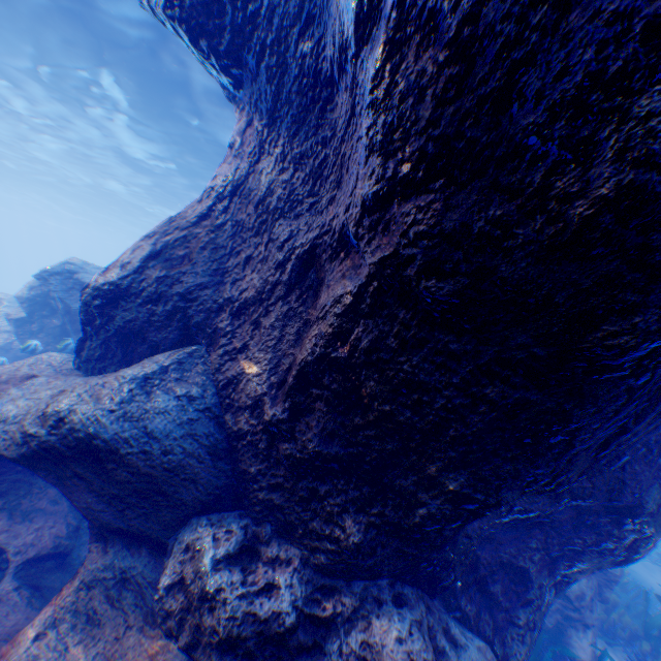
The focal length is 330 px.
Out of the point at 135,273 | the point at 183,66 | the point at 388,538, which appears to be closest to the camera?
the point at 388,538

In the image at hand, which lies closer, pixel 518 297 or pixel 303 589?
pixel 518 297

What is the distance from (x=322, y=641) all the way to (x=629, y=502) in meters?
3.39

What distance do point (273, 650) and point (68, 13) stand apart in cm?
1644

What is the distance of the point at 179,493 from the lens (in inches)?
140

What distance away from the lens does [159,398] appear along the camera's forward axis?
3.69 metres

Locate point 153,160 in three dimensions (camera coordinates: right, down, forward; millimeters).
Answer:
(-10811, -10370, 20172)

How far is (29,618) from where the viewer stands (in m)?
4.28

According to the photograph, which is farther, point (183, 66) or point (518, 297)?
point (183, 66)

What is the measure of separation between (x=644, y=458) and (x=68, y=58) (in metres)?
19.5

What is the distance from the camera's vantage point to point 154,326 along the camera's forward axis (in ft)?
14.8

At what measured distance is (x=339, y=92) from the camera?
2885 millimetres

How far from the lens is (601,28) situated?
125 centimetres

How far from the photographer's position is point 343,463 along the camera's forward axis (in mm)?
2879

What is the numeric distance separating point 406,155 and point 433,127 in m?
0.19

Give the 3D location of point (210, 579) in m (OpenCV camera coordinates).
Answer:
(-1.05, 2.18, 2.89)

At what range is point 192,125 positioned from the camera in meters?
15.1

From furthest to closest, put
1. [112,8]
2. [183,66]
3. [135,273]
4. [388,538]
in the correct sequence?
1. [183,66]
2. [112,8]
3. [135,273]
4. [388,538]

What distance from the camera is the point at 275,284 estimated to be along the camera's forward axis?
362 cm

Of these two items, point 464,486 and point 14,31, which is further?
point 14,31

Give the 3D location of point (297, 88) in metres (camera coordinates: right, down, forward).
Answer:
(-0.32, -2.41, 3.29)

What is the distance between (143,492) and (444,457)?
316cm

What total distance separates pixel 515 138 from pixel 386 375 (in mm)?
1587
